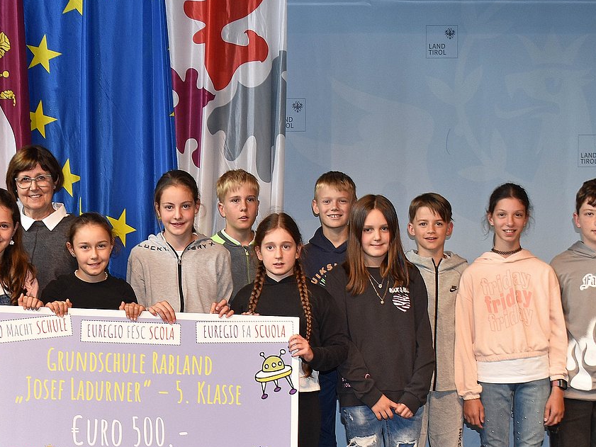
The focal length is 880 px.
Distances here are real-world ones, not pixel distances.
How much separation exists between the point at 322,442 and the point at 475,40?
96.8 inches

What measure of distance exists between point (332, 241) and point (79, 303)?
125 cm

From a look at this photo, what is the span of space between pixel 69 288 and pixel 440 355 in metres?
1.65

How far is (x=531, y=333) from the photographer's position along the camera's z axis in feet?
12.6

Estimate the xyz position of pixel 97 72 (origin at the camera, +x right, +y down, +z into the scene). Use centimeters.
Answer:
(-97, -73, 419)

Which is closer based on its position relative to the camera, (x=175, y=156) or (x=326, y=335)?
(x=326, y=335)

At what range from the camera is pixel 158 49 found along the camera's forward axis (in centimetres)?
418

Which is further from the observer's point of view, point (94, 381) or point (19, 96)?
point (19, 96)

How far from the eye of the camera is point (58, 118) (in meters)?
4.12

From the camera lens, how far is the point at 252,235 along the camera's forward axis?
12.7 ft

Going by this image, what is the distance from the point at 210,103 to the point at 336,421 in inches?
73.0

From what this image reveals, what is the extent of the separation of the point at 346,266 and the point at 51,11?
1865 mm

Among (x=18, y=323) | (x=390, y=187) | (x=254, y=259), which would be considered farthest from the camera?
(x=390, y=187)

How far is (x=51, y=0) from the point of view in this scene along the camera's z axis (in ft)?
13.5

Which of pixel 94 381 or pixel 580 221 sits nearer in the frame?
pixel 94 381

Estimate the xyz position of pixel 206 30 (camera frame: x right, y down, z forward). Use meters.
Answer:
(-0.44, -0.92, 4.23)

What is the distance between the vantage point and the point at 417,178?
5.01 meters

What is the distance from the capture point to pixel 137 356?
3231 mm

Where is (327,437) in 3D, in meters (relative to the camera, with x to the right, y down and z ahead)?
(0.13, 0.96, 3.95)

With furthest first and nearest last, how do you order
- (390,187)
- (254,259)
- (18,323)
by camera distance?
(390,187) > (254,259) > (18,323)

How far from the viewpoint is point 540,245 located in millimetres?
5168

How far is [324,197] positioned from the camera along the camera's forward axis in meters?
3.96

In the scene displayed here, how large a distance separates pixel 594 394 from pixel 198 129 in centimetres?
212
